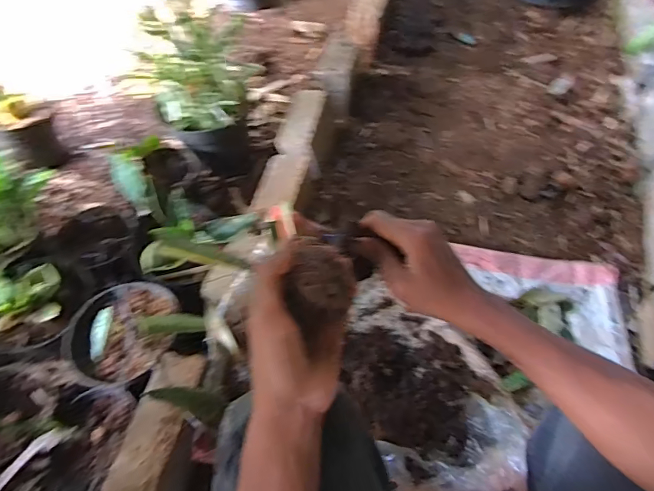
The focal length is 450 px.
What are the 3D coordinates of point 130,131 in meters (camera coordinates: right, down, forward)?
(-0.537, -0.313, 1.288)

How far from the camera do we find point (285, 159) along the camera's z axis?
0.99 metres

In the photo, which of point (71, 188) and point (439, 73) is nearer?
point (71, 188)

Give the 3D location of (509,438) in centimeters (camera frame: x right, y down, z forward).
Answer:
(28.9, 30.5, 68.6)

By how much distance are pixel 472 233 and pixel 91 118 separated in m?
1.09

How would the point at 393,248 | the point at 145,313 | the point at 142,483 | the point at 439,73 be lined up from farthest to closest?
1. the point at 439,73
2. the point at 145,313
3. the point at 142,483
4. the point at 393,248

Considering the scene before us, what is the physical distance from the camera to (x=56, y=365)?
85.1 cm

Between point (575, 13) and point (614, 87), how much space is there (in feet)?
1.84

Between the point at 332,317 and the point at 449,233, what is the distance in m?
0.77

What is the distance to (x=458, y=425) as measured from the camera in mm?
770

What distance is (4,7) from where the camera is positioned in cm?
158.4

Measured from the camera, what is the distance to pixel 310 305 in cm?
33.0

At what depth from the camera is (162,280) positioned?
2.882ft

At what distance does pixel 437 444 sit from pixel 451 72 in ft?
3.63

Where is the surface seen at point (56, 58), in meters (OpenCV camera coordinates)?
(-0.896, -0.623, 1.583)

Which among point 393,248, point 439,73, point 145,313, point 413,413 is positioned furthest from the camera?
point 439,73

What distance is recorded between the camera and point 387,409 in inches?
30.63

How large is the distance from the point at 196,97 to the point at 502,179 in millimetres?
774

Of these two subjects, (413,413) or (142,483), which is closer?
(142,483)

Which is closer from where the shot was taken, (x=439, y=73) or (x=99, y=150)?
(x=99, y=150)

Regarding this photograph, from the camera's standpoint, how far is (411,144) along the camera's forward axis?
1.21m

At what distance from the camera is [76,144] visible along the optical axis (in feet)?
4.09

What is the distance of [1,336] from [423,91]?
1176 mm
